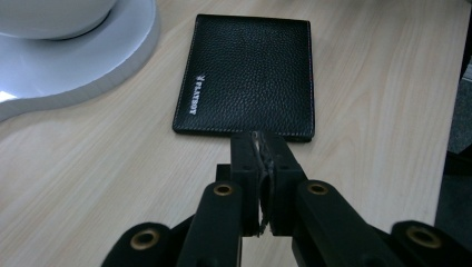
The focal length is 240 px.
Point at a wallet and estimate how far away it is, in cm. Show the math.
Location: (246, 89)
Edges: (185, 72), (312, 81)
Size in pixels = sqrt((312 - 185)^2 + (81 - 72)^2) = 127 px
Physical size ≈ 9.8 cm
Depth = focal length * physical size / size in pixels = 240 * 9.8 / 127 = 18.5 cm
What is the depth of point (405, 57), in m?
0.214
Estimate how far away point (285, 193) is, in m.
0.073
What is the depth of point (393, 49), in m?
0.218
